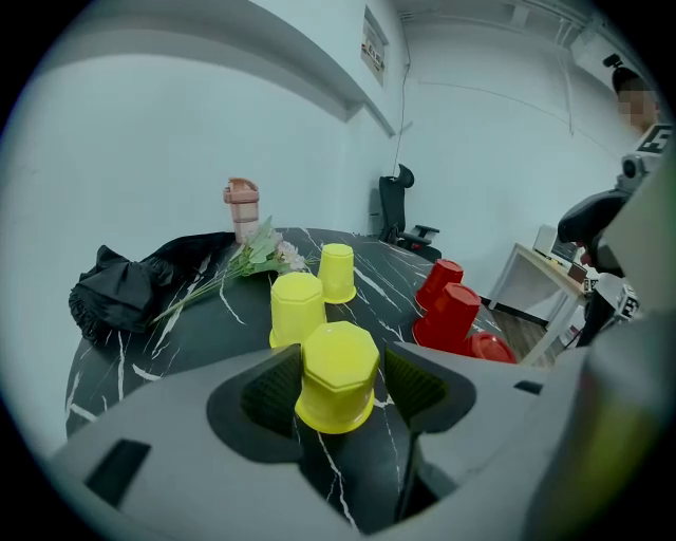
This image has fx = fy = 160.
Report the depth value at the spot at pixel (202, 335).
15.4cm
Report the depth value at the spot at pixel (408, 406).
7.5cm
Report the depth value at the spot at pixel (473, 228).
124.0cm
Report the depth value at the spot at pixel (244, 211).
38.5cm
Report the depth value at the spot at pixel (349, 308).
23.6cm
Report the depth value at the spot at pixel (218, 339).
15.5cm
